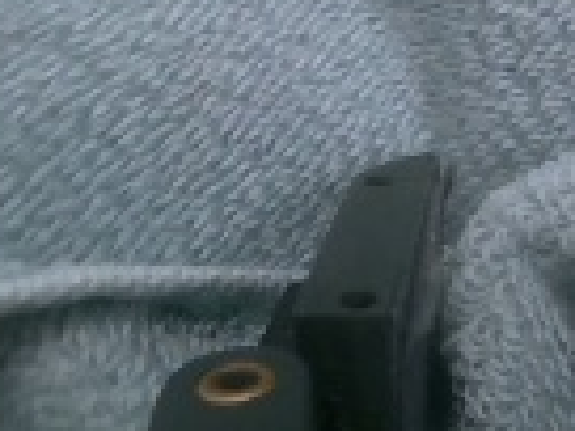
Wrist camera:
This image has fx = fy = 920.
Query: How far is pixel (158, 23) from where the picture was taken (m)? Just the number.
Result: 0.117
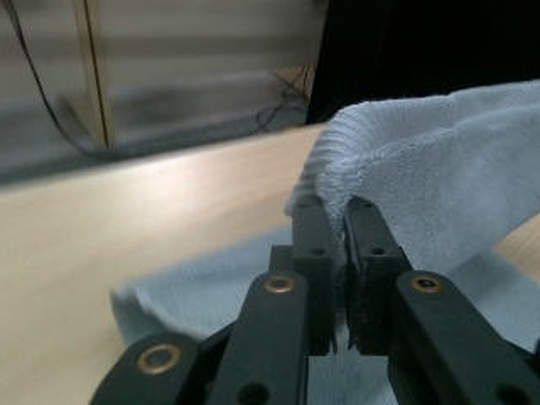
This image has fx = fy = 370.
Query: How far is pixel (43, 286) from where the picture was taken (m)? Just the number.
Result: 0.282
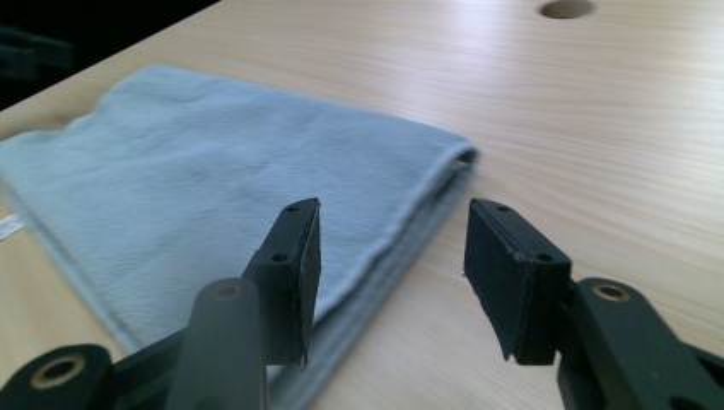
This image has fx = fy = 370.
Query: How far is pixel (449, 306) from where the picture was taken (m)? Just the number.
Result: 0.174
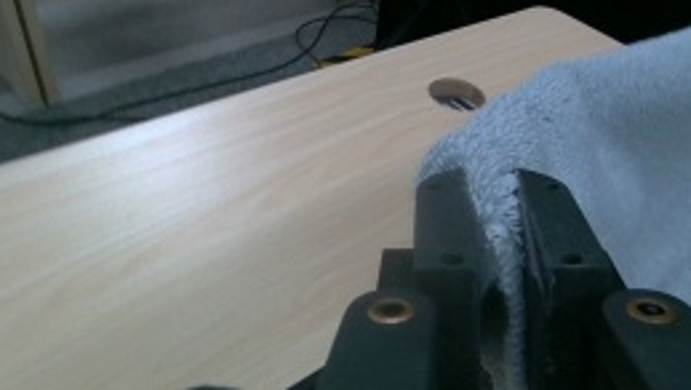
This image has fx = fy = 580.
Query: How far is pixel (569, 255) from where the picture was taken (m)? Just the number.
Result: 0.079
